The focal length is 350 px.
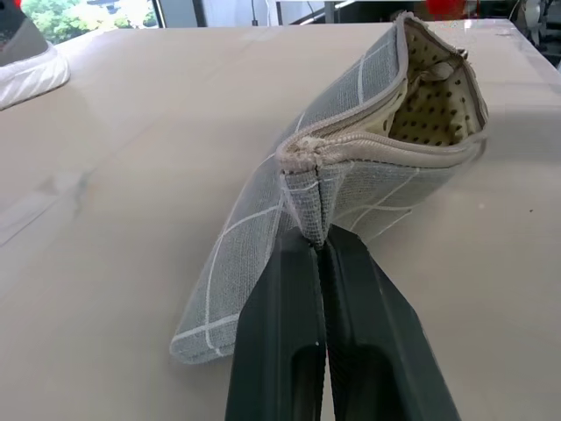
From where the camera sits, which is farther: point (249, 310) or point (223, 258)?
point (223, 258)

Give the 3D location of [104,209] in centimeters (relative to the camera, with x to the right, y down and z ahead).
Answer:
(-9.6, -0.2, 18.9)

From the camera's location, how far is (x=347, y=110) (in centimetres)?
10.1

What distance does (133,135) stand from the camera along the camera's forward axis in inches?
10.19

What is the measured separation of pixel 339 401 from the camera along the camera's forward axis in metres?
0.065

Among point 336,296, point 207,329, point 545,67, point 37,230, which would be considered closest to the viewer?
point 336,296

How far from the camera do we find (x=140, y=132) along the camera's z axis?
0.263 meters

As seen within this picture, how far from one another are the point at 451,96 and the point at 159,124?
0.207 metres

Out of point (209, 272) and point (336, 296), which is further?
point (209, 272)

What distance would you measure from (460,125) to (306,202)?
116mm

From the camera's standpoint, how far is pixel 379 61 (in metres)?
0.128

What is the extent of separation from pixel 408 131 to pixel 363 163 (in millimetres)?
91

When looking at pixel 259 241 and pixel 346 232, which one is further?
pixel 259 241

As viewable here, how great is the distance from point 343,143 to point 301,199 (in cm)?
1.7

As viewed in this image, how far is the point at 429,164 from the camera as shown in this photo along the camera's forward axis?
11.8 centimetres

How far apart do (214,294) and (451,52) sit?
149mm

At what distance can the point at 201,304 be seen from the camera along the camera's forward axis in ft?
0.437

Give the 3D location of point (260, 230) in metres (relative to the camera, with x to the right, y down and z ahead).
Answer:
(-0.007, 0.006, 0.130)

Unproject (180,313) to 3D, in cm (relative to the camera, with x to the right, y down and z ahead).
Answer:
(-3.6, 3.6, 12.4)

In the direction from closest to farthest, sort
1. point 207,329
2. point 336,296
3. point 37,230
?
point 336,296, point 207,329, point 37,230

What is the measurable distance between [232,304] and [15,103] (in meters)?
0.347

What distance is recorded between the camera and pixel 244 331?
0.063m

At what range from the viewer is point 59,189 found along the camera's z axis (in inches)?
8.36
